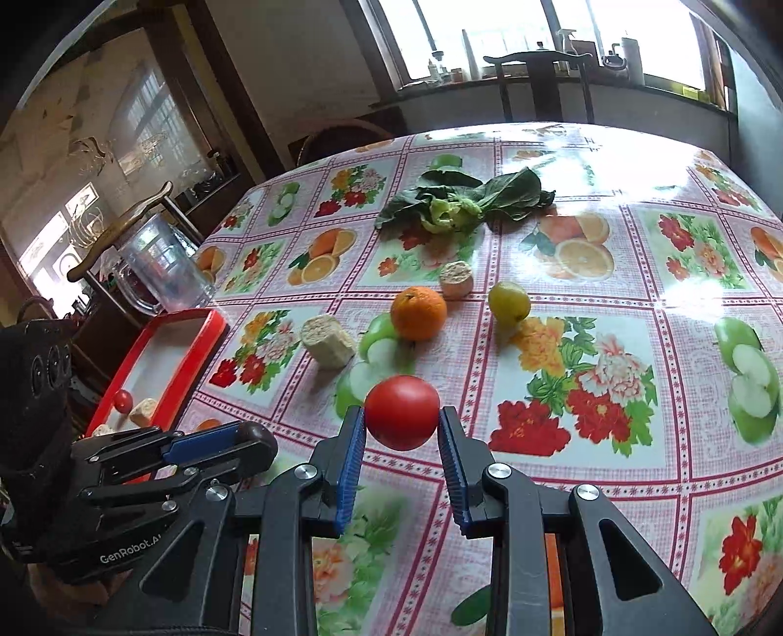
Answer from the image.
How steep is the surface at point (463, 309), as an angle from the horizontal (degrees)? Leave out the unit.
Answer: 0
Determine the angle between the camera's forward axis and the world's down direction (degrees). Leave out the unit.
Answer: 48
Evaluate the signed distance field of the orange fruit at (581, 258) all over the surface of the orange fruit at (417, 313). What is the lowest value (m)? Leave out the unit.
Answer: 0.099
